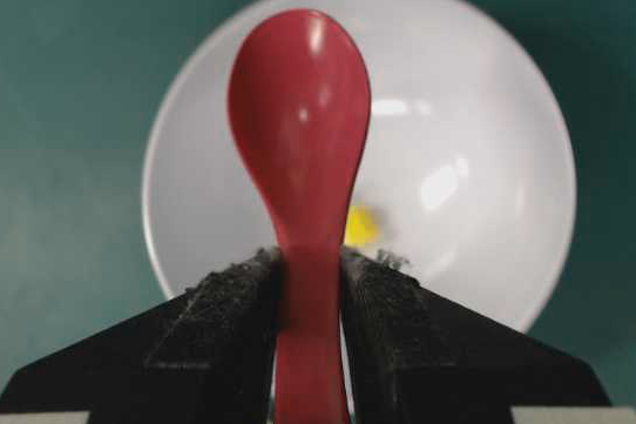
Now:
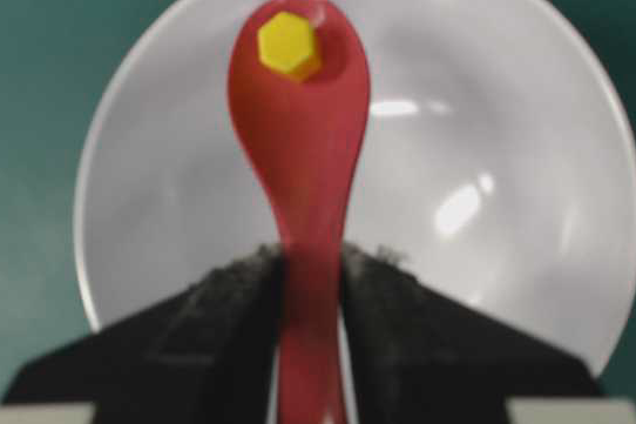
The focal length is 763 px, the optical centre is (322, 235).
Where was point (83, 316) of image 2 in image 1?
[138, 271]
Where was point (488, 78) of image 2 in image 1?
[461, 87]
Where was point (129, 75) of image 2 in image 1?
[184, 87]
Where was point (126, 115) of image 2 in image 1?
[180, 117]
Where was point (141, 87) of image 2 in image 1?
[192, 95]
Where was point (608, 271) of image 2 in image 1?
[546, 238]
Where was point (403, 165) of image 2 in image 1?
[395, 151]
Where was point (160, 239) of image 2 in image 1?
[205, 211]
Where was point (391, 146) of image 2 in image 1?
[386, 136]
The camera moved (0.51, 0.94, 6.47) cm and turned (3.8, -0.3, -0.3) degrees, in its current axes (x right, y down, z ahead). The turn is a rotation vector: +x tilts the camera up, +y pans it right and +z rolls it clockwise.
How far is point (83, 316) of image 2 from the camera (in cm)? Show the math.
Same point in image 1: (138, 271)
Lens distortion: small
Without the rotation = (138, 271) rotated by (-3.8, 0.3, 0.3) degrees = (141, 321)
Parallax in x = 141 - 83 = 58 px
Pixels from centre = 141 - 322 = -181 px
Depth = (focal length · move right - pixels from centre · move ahead) / parallax = (763 · 0.51 - (-181) · 6.47) / 58 = (389.13 - (-1171.07)) / 58 = 1560.2 / 58 = 26.9 cm
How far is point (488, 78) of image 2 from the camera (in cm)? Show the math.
Same point in image 1: (461, 87)
Lens distortion: small
Without the rotation = (461, 87) rotated by (-3.8, 0.3, 0.3) degrees = (464, 140)
Parallax in y = 140 - 78 = 62 px
Pixels from centre = 140 - 235 = -95 px
Depth = (focal length · move down - pixels from centre · move ahead) / parallax = (763 · 0.94 - (-95) · 6.47) / 62 = (717.22 - (-614.65)) / 62 = 1331.87 / 62 = 21.5 cm
